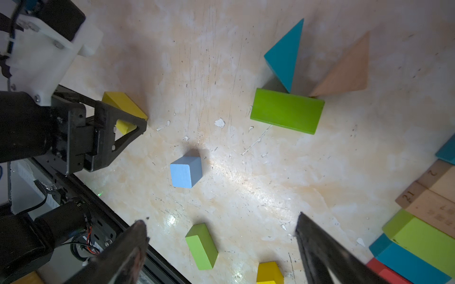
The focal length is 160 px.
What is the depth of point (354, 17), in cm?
14.4
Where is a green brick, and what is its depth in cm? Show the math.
Pixel: (288, 110)
Opposite edges: (253, 102), (319, 117)
Apparent size = √((319 - 253)² + (117 - 102)²) = 68 px
True size ≈ 6.0 cm
Distance from the camera = focal length × true size / apparent size = 160 × 6.0 / 68 = 14.1 cm
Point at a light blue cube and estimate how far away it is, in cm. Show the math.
Pixel: (187, 167)
Opposite edges: (170, 173), (201, 171)
Apparent size = √((201 - 170)² + (173 - 171)²) = 31 px
True size ≈ 4.0 cm
Distance from the camera = focal length × true size / apparent size = 160 × 4.0 / 31 = 20.6 cm
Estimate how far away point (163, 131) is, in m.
0.24
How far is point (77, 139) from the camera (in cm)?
14.8
